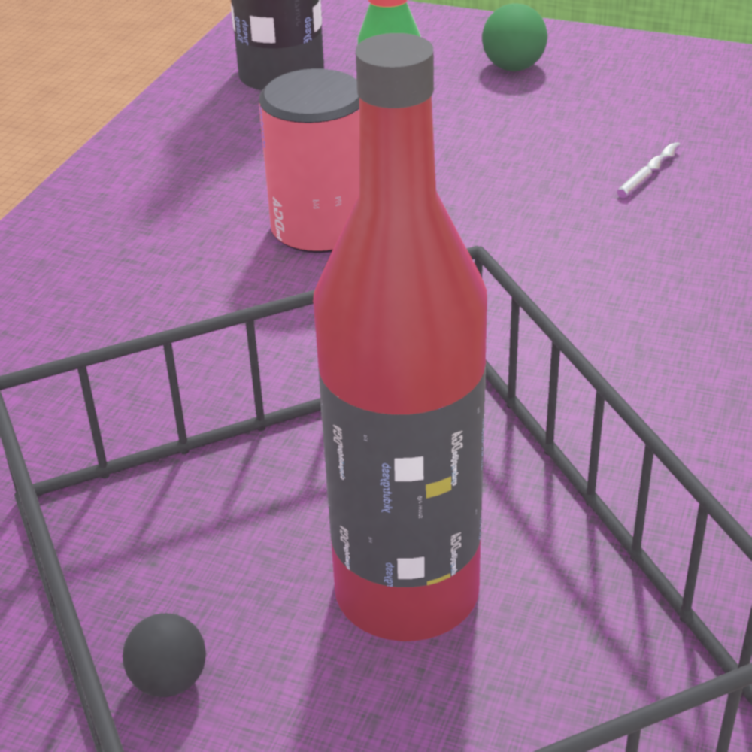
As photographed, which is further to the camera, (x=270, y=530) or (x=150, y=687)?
(x=270, y=530)

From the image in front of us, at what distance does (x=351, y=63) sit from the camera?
117.8 centimetres

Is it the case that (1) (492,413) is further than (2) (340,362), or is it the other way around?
(1) (492,413)

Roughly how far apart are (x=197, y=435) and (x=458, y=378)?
10.01 inches

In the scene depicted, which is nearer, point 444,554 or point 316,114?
point 444,554

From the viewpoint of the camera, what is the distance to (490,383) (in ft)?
2.679

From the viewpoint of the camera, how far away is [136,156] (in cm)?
106.0

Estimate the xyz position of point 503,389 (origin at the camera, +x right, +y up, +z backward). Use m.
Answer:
(0.077, -0.008, -0.805)

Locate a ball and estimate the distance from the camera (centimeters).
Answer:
[164,655], 61.9 centimeters

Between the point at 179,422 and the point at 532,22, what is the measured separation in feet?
1.772

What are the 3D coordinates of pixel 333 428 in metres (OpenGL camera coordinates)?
(-0.019, -0.024, -0.599)

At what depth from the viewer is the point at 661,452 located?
2.101ft

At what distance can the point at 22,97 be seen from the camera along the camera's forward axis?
2786 mm

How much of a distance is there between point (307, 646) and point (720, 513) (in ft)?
0.701

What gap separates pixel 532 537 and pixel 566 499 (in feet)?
0.117

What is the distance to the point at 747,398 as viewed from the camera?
31.67 inches

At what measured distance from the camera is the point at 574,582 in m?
0.693

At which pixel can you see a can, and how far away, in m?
(310,156), 0.889 m

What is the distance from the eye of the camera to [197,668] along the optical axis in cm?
62.9
